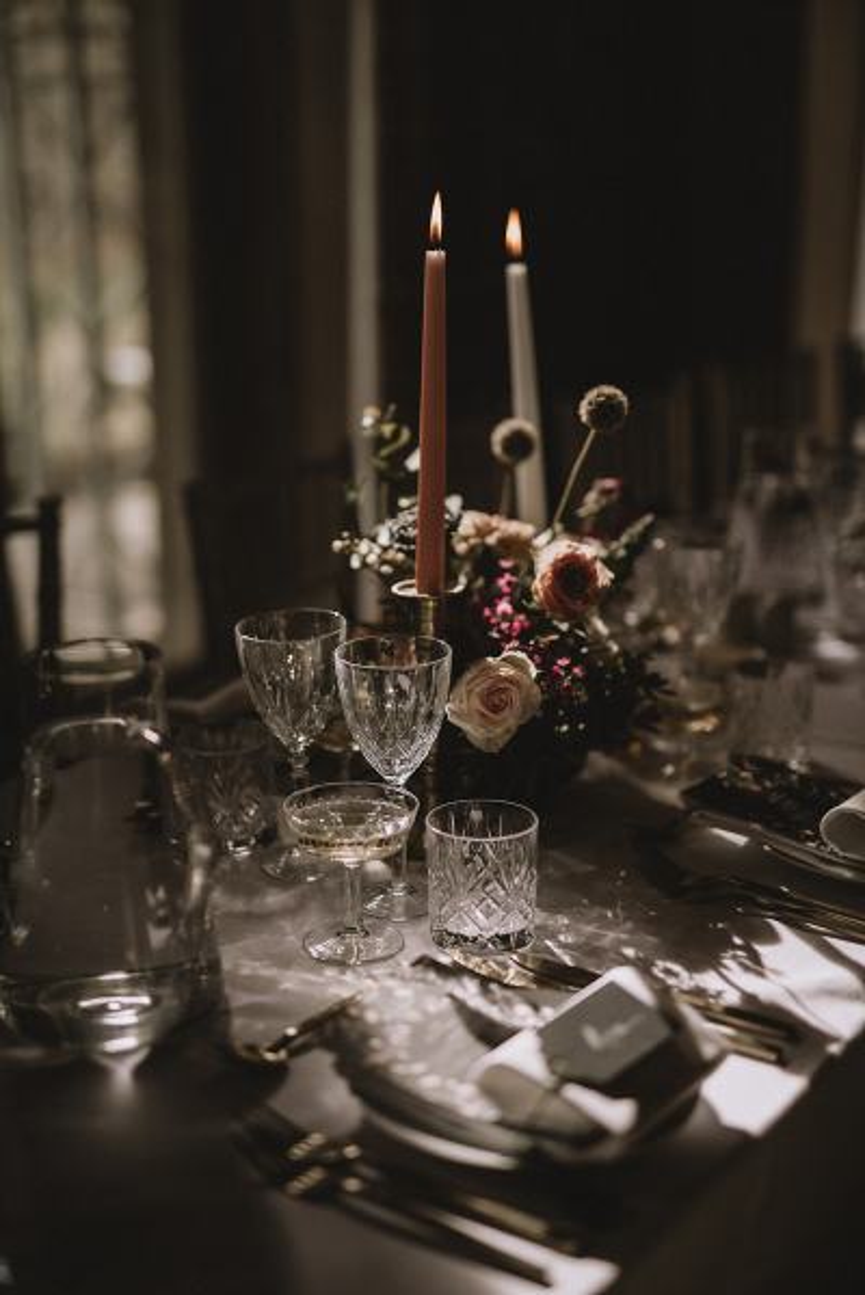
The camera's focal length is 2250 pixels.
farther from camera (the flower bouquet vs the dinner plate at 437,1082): The flower bouquet
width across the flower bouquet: 0.26 m
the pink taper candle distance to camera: 1.46 m
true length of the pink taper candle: 0.26 m
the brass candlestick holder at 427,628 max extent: 0.18 m
